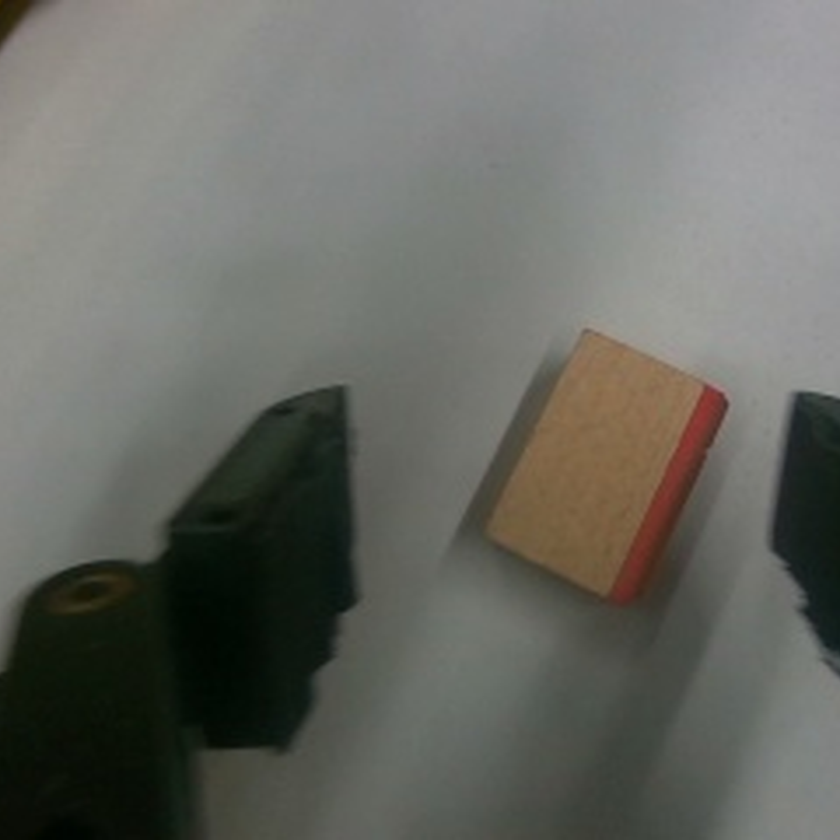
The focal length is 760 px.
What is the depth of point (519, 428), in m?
0.128
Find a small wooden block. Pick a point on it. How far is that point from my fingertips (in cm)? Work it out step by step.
Where the fingertips would meet: pixel (562, 471), depth ≈ 11.4 cm
Small wooden block: pixel (607, 467), depth ≈ 11.1 cm
Ahead = object depth - fingertip depth = 11.1 - 11.4 = -0.3 cm
Right of the fingertips ≈ 0.6 cm
Down from the fingertips ≈ -0.1 cm
Straight-line distance = √(ahead² + right² + down²) = √((-0.3)² + 0.6² + (-0.1)²) = 0.7 cm
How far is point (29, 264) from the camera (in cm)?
14.0
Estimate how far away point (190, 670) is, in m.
0.069
